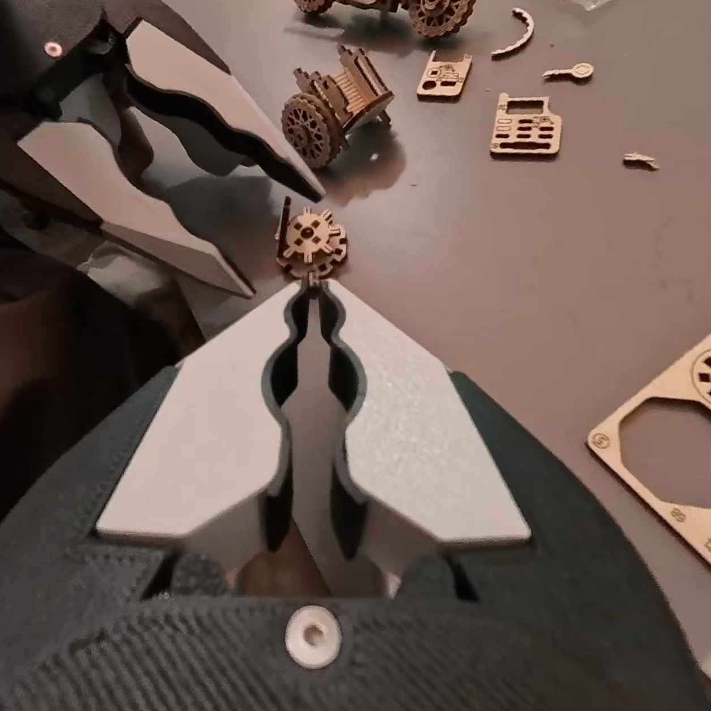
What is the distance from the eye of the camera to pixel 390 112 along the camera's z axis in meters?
0.231

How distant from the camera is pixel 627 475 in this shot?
0.153m

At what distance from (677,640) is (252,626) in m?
0.050

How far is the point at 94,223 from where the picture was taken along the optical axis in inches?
6.27

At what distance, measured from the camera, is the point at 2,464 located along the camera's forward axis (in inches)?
6.06

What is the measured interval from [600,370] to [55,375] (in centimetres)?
21.0

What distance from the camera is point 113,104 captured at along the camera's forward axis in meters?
0.191

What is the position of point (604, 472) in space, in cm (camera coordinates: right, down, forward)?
(7.9, 3.7, 15.8)

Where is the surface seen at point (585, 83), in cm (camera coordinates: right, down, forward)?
(10.6, -12.8, 21.5)

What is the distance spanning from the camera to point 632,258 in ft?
0.596

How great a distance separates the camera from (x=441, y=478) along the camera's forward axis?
7.5 cm

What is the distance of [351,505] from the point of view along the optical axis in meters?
0.075

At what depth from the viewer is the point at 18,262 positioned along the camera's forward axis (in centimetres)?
22.1

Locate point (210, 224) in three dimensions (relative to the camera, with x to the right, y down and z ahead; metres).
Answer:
(-0.077, -0.069, 0.226)

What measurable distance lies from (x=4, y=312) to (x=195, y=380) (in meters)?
0.151
